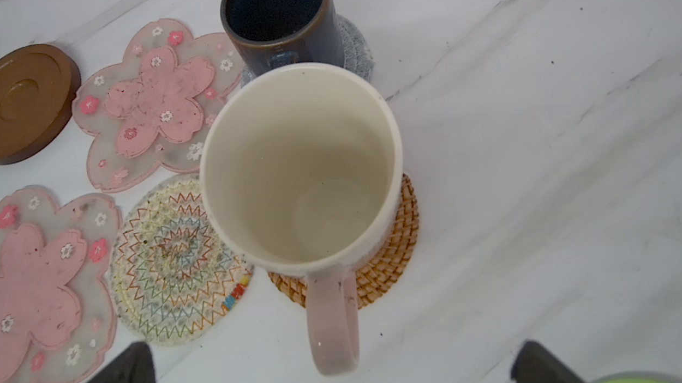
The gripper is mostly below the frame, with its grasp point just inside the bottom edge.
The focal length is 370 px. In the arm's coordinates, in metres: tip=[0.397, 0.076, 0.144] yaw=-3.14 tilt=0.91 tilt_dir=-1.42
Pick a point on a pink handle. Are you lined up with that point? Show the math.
Pink handle: pixel (330, 284)
Going straight down, the gripper lands at: (347, 354)
Error right in the image ~ -0.005 m
Error up in the image ~ 0.022 m
Image right, in the arm's axes = (cos(yaw), sin(yaw)) = (cos(-3.14), sin(-3.14)) = (-1.000, -0.002)
Image up, in the arm's axes = (-sin(yaw), cos(yaw)) = (0.002, -1.000)
Move = error right * image right + error up * image up = -0.005 * (-1.000, -0.002) + 0.022 * (0.002, -1.000) = (0.005, -0.022) m
New position = tip + move = (0.397, 0.076) + (0.005, -0.022) = (0.402, 0.054) m
Distance to move = sqrt(0.005**2 + (-0.022)**2) = 0.023 m
Lined up (within 0.02 m)? 0.023 >= 0.02, so no
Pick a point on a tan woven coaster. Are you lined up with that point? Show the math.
Tan woven coaster: pixel (378, 275)
Going straight down, the gripper lands at: (347, 354)
Error right in the image ~ 0.008 m
Error up in the image ~ 0.036 m
Image right, in the arm's axes = (cos(yaw), sin(yaw)) = (cos(-3.14), sin(-3.14)) = (-1.000, -0.002)
Image up, in the arm's axes = (-sin(yaw), cos(yaw)) = (0.002, -1.000)
Move = error right * image right + error up * image up = 0.008 * (-1.000, -0.002) + 0.036 * (0.002, -1.000) = (-0.008, -0.036) m
New position = tip + move = (0.397, 0.076) + (-0.008, -0.036) = (0.389, 0.040) m
Distance to move = sqrt((-0.008)**2 + (-0.036)**2) = 0.037 m
Lined up (within 0.02 m)? 0.037 >= 0.02, so no
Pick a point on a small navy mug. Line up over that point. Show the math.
Small navy mug: pixel (276, 5)
Going straight down, the gripper lands at: (347, 354)
Error right in the image ~ -0.044 m
Error up in the image ~ 0.186 m
Image right, in the arm's axes = (cos(yaw), sin(yaw)) = (cos(-3.14), sin(-3.14)) = (-1.000, -0.002)
Image up, in the arm's axes = (-sin(yaw), cos(yaw)) = (0.002, -1.000)
Move = error right * image right + error up * image up = -0.044 * (-1.000, -0.002) + 0.186 * (0.002, -1.000) = (0.044, -0.186) m
New position = tip + move = (0.397, 0.076) + (0.044, -0.186) = (0.441, -0.110) m
Distance to move = sqrt(0.044**2 + (-0.186)**2) = 0.191 m
Lined up already (within 0.02 m)? 0.191 >= 0.02, so no
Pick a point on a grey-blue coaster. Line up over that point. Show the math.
Grey-blue coaster: pixel (360, 61)
Going straight down, the gripper lands at: (347, 354)
Error right in the image ~ 0.004 m
Error up in the image ~ 0.182 m
Image right, in the arm's axes = (cos(yaw), sin(yaw)) = (cos(-3.14), sin(-3.14)) = (-1.000, -0.002)
Image up, in the arm's axes = (-sin(yaw), cos(yaw)) = (0.002, -1.000)
Move = error right * image right + error up * image up = 0.004 * (-1.000, -0.002) + 0.182 * (0.002, -1.000) = (-0.004, -0.182) m
New position = tip + move = (0.397, 0.076) + (-0.004, -0.182) = (0.393, -0.106) m
Distance to move = sqrt((-0.004)**2 + (-0.182)**2) = 0.182 m
Lined up already (within 0.02 m)? 0.182 >= 0.02, so no
